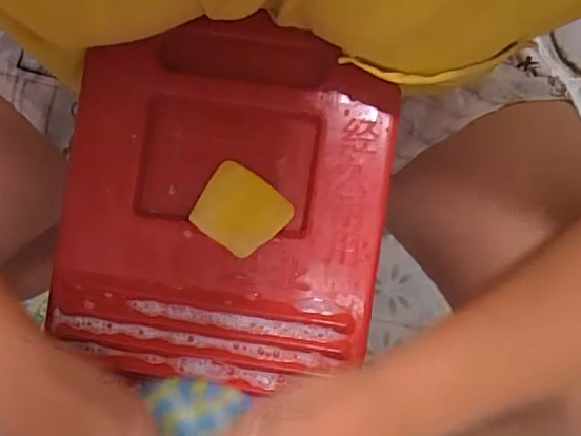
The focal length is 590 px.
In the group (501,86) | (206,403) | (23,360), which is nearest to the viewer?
(23,360)

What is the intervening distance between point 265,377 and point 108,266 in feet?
0.381

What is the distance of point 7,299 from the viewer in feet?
1.020

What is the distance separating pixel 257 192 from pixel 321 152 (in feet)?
0.153

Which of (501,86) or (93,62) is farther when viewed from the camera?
(501,86)

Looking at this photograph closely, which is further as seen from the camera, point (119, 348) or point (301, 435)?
point (119, 348)

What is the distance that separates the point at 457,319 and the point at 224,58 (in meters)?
0.205

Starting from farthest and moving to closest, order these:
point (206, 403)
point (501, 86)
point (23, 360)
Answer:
point (501, 86)
point (206, 403)
point (23, 360)

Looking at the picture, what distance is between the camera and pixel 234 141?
36.8 cm

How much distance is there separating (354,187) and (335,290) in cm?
6.2

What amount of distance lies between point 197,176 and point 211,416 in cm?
14.5

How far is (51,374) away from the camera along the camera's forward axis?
0.304 meters

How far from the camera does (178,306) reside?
35.1cm

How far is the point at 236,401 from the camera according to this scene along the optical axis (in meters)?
0.329

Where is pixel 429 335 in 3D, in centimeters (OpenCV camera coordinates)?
(7.2, 6.1, 31.3)

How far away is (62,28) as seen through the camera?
0.291m

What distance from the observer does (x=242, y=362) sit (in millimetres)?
352

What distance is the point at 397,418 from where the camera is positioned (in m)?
0.295

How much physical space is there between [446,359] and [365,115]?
0.147 metres

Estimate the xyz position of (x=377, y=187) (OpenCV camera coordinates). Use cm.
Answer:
(5.1, -1.8, 35.6)

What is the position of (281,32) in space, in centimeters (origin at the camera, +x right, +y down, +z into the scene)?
(-0.6, -11.5, 36.1)

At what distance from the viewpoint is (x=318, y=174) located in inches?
14.23
